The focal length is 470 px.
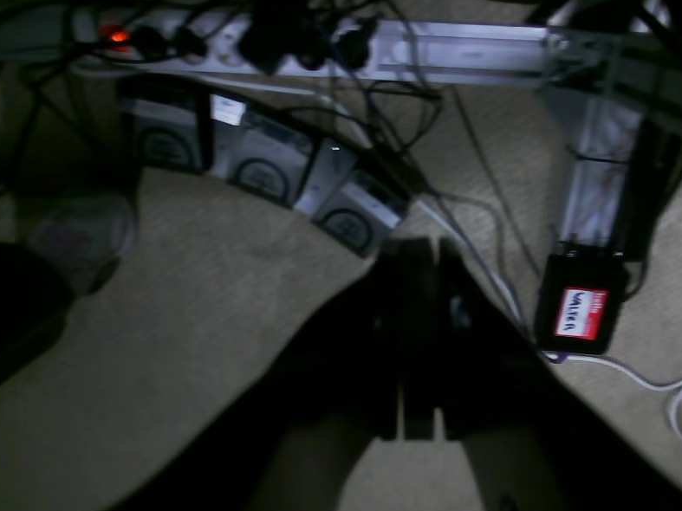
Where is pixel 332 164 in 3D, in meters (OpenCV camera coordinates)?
(-0.008, -0.112, 0.595)

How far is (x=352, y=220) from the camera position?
61.0cm

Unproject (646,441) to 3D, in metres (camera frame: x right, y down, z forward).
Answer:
(0.530, 0.324, 0.736)

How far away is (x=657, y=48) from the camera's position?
334 millimetres

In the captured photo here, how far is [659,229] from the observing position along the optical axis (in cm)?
57.3

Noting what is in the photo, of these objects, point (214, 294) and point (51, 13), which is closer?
point (51, 13)

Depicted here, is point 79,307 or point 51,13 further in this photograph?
point 79,307

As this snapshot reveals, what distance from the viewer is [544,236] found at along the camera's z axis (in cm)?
60.0

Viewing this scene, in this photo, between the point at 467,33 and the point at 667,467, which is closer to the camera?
the point at 467,33

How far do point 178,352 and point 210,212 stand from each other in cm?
27.1

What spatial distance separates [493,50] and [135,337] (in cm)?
69.1

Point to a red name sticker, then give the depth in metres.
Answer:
[581, 307], 0.556 metres

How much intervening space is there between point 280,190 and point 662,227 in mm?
505

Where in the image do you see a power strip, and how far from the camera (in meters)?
(230, 42), 0.488 meters

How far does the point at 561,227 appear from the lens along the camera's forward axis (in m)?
0.55

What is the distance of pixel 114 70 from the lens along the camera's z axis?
567mm

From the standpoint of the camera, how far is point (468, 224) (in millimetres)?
620

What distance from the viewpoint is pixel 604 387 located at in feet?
2.31

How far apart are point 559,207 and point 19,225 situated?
0.70 m

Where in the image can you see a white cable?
[681,384]
